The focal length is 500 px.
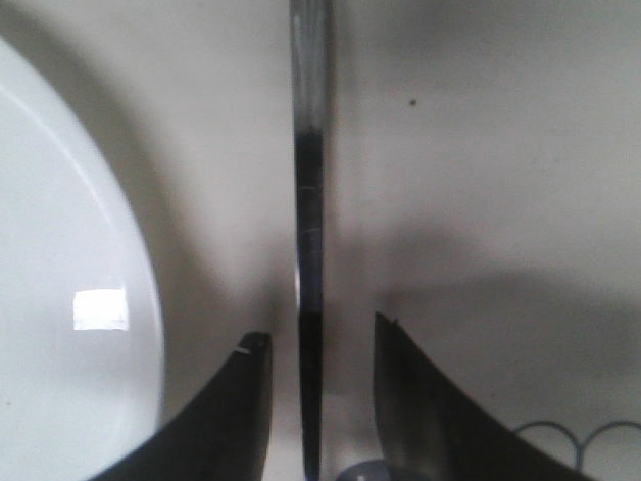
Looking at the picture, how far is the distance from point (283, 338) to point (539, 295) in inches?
2.70

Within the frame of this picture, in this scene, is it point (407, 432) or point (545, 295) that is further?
point (545, 295)

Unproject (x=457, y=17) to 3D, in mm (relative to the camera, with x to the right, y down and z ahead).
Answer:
(34, -55, 125)

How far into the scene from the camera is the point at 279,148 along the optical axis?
0.130m

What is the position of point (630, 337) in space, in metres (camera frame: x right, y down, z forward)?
(0.082, 0.026, 0.136)

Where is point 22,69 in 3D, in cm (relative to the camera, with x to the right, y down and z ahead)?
(-6.4, -3.7, 10.8)

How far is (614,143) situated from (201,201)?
0.107 m

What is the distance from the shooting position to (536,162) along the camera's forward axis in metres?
0.130

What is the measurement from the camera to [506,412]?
138 millimetres

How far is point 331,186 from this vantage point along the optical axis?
0.131 m

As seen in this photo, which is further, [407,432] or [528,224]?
[528,224]

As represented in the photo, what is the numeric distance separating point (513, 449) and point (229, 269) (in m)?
0.085

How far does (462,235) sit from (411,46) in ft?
0.164

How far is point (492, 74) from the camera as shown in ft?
0.418

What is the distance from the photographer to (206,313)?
5.33 inches

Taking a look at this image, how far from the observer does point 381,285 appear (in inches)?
5.29

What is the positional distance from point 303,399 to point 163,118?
0.083 m

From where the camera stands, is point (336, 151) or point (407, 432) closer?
point (407, 432)

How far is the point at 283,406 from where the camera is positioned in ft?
0.453

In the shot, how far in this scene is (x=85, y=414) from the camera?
0.134 m
